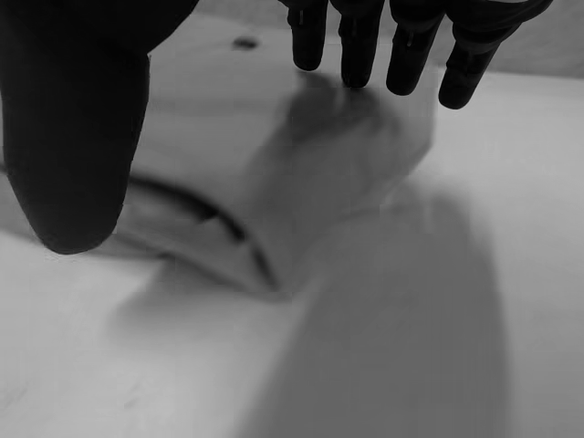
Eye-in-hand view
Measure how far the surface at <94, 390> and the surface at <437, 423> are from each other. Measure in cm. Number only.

9.0

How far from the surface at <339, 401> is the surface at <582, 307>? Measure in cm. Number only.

9.6

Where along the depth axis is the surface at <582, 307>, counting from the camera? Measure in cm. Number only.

12.5

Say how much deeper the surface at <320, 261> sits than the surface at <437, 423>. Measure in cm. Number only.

5.5

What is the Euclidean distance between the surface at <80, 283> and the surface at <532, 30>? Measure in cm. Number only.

63.9

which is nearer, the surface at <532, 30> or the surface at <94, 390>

surface at <94, 390>

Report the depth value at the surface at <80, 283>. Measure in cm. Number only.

13.2

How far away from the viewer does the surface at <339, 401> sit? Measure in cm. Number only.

9.5

